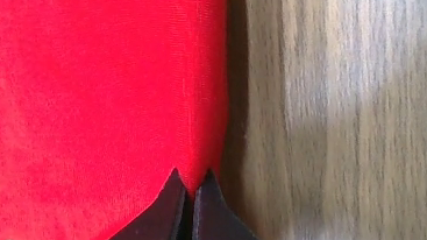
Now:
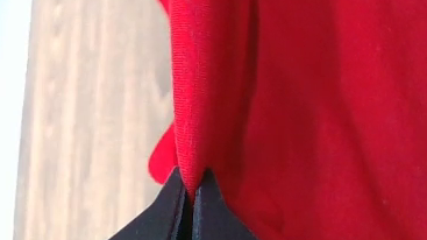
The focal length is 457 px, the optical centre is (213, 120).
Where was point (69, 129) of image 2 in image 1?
out of view
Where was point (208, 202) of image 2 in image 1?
on the gripper
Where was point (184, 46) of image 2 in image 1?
moved
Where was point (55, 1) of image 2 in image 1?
out of view
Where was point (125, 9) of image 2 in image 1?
out of view
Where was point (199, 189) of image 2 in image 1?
on the gripper
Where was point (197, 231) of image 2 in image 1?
on the gripper
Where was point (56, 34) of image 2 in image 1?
out of view
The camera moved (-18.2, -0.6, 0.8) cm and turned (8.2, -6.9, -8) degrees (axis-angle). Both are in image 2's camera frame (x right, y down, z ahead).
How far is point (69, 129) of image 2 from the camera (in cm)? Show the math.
Match in image 1: out of view, so can't triangulate
Depth ≈ 44.9 cm
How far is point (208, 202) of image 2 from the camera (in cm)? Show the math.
Match in image 1: it moves with the camera, so can't triangulate
Depth ≈ 11.1 cm
